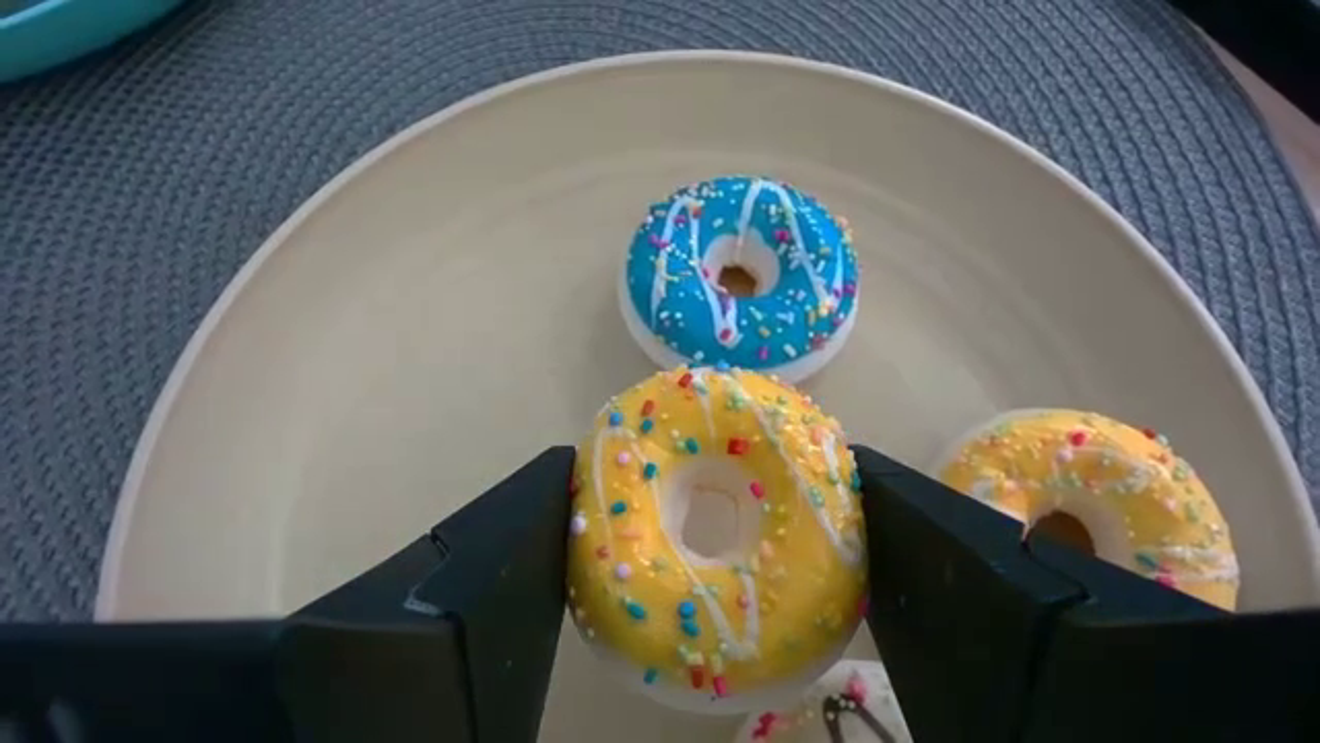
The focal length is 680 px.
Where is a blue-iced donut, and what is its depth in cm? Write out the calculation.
Location: (745, 223)
Edges: (626, 262), (856, 288)
Size in pixels = √((856 − 626)² + (288 − 262)²) = 231 px
Physical size ≈ 4.8 cm
Distance = focal length × physical size / size in pixels = 680 × 4.8 / 231 = 14.1 cm
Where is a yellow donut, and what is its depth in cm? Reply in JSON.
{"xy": [1046, 463], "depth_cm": 12.0}
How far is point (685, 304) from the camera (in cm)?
13.4
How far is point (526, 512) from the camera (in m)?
0.08
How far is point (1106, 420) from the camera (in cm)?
12.1
